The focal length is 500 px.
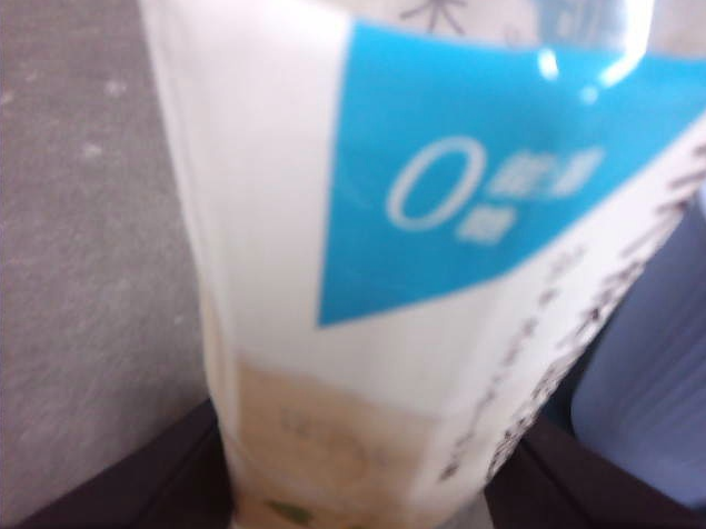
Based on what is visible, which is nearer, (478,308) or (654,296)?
(478,308)

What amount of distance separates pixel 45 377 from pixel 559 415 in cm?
20.2

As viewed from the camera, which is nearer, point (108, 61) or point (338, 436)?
point (338, 436)

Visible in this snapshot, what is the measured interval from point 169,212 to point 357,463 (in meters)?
0.23

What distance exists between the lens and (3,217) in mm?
257

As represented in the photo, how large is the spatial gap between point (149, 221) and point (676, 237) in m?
0.23

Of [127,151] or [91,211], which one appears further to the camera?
[127,151]

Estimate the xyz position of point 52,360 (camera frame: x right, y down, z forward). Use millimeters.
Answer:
(-120, 39, 205)

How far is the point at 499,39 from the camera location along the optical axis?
0.10m

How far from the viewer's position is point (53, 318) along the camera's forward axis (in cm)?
21.9

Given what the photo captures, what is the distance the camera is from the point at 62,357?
207 mm

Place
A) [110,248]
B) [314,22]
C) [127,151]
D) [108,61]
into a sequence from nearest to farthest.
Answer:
1. [314,22]
2. [110,248]
3. [127,151]
4. [108,61]

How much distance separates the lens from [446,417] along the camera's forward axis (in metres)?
0.06

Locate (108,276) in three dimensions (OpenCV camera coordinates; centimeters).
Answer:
(-11.3, 0.5, 23.6)

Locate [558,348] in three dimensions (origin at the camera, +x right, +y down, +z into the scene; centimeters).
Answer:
(2.6, 1.1, 6.3)

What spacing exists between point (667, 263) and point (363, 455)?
11.1 centimetres

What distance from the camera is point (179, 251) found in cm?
25.0

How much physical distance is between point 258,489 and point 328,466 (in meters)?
0.02

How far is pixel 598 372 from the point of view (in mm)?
173

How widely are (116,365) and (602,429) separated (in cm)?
18.5

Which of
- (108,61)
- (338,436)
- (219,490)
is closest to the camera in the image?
(338,436)

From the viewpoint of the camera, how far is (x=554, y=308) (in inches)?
2.23

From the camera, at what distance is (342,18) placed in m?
0.04
